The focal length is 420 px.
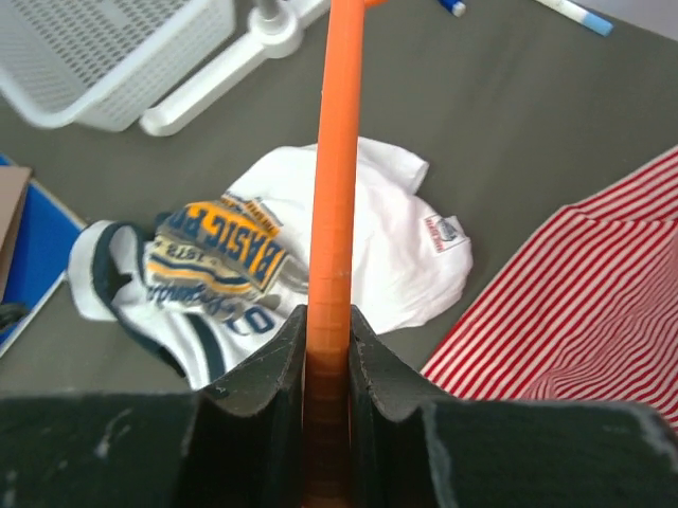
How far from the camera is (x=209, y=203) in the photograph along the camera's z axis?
0.40 m

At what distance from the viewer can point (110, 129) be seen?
46.7 cm

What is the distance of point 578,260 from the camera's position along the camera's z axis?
0.41 metres

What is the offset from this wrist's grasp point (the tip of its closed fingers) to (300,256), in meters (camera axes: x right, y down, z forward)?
(-0.033, -0.021, 0.253)

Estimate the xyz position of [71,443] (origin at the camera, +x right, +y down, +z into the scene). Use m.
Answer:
(-0.020, 0.014, 0.031)

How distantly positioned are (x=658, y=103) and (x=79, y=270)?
62.2cm

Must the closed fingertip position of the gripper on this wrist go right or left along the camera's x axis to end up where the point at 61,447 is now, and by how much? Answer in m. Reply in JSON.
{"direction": "left", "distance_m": 0.017}

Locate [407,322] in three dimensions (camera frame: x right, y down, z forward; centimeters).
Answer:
(6.6, 6.3, 40.2)

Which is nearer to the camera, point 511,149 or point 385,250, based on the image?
point 385,250

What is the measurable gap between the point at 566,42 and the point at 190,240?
0.45m

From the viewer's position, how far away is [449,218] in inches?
16.51

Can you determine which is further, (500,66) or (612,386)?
(500,66)

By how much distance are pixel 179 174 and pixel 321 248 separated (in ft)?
1.38

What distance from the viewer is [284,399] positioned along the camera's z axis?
0.07 metres

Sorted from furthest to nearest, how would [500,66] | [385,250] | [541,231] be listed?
[500,66] > [541,231] > [385,250]

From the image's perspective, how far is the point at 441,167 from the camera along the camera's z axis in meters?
0.44

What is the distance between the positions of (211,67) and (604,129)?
0.43m

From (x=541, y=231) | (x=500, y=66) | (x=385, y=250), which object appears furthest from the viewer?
(x=500, y=66)

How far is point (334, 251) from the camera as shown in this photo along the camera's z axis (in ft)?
0.33

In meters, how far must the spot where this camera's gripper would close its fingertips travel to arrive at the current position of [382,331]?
0.27

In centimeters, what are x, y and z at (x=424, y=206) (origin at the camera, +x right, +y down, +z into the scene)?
(7.9, -4.7, 38.3)

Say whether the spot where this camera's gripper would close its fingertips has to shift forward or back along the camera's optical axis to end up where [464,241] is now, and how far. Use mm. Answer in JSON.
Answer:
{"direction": "forward", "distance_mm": 241}

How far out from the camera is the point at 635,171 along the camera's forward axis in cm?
41.5

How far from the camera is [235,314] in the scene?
356mm

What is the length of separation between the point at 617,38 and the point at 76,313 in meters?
0.67

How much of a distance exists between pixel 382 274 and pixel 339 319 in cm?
28.6

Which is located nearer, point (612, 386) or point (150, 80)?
point (612, 386)
